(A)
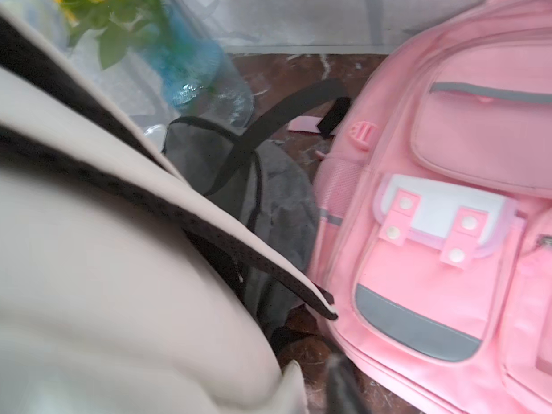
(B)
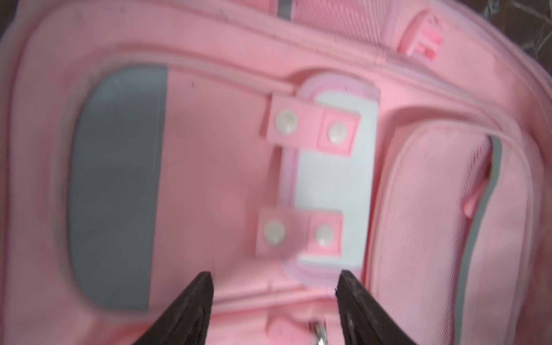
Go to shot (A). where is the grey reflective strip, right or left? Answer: Right.
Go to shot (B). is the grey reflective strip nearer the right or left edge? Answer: Left.
